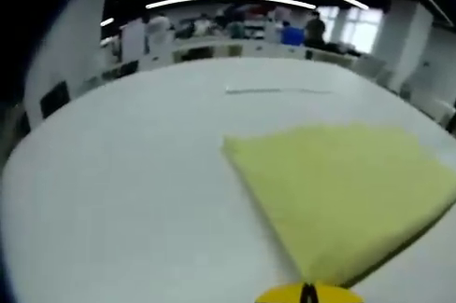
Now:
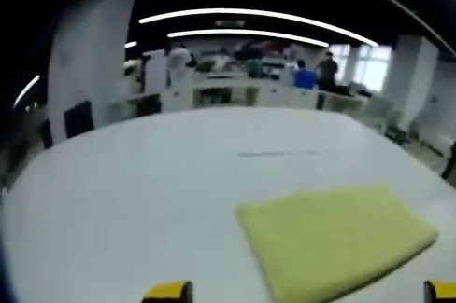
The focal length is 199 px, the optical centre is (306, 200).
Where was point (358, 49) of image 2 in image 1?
[347, 12]
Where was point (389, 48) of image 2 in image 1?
[380, 12]
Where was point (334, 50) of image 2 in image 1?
[322, 12]
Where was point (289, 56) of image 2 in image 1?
[273, 18]
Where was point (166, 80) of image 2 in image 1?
[145, 47]
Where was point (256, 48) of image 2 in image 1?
[239, 12]
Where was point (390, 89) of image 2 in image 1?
[380, 51]
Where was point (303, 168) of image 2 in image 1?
[304, 103]
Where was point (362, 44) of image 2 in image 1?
[351, 6]
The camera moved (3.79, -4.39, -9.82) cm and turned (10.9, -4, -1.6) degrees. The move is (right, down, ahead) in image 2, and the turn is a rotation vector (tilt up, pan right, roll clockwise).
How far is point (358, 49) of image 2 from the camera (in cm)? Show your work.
In image 1: (347, 12)
Lens distortion: too large to triangulate
Depth ≈ 458.7 cm
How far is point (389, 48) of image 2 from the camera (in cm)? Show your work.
In image 1: (380, 12)
Lens distortion: too large to triangulate
Depth ≈ 377.9 cm
